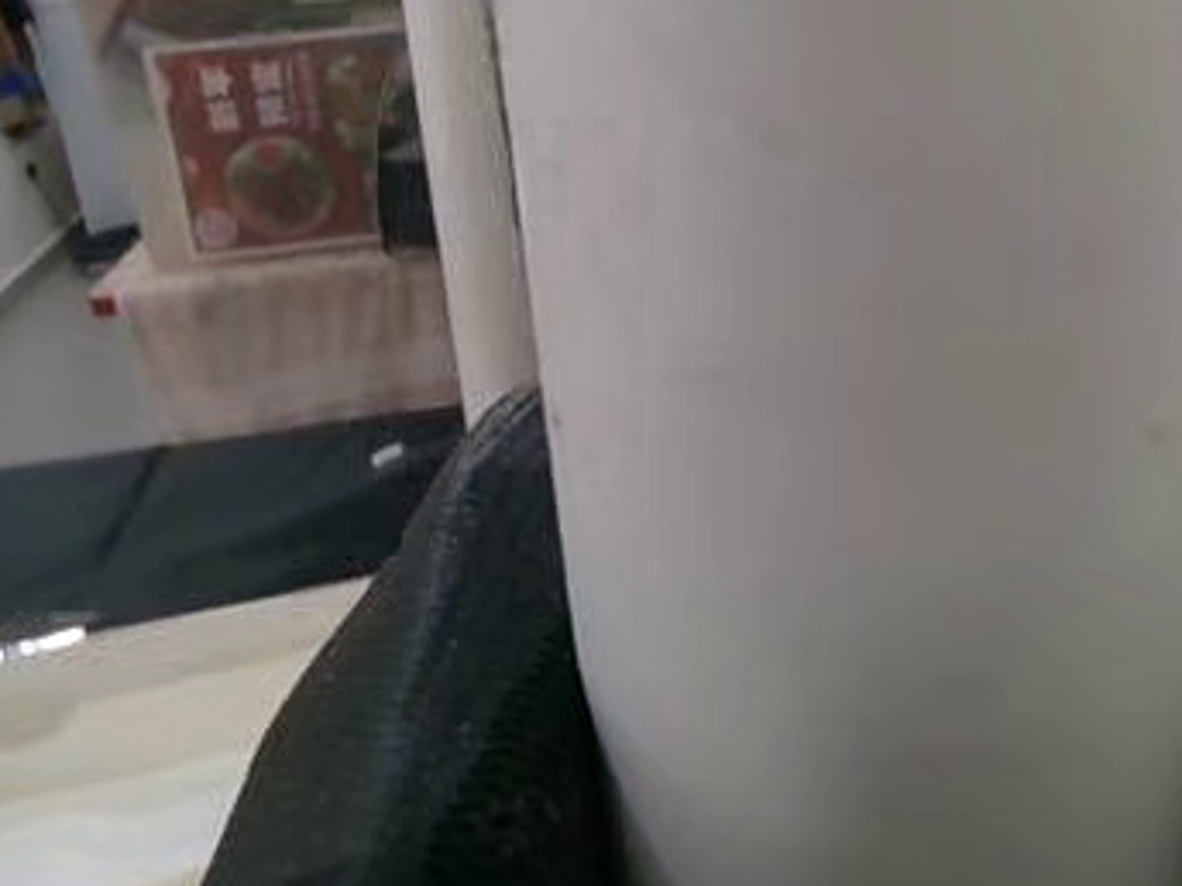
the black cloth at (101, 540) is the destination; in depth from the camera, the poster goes closer
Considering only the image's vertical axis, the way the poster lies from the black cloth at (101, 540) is up.
